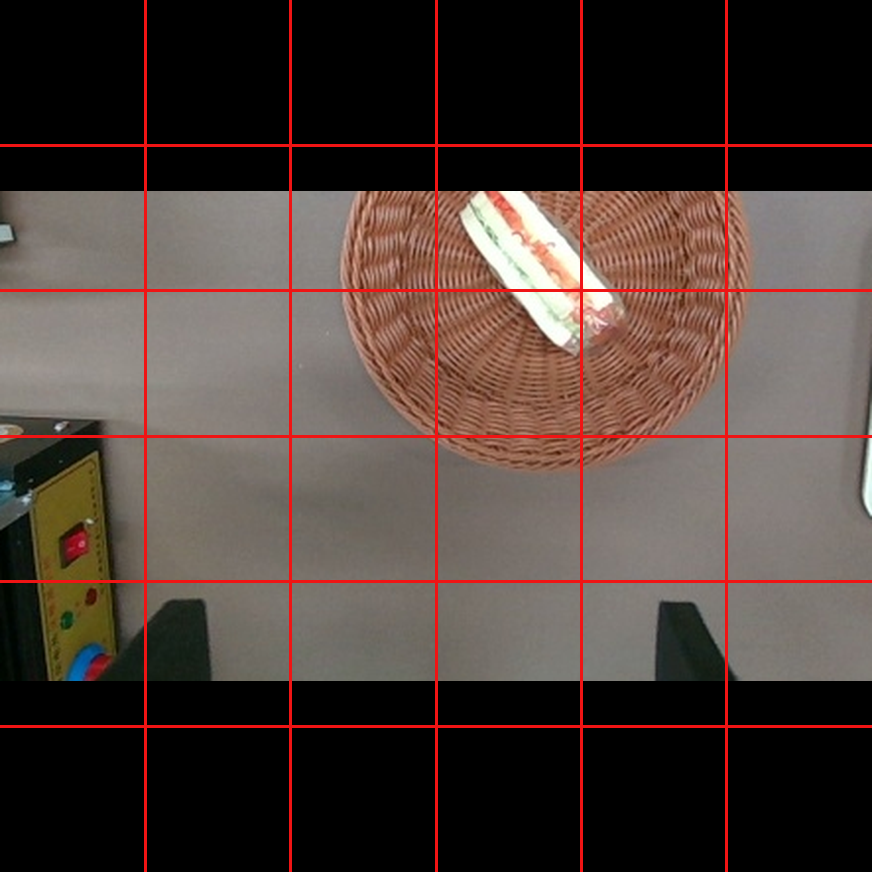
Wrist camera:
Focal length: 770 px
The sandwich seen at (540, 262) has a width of 52 millimeters.
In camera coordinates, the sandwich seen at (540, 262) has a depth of 504 millimeters.
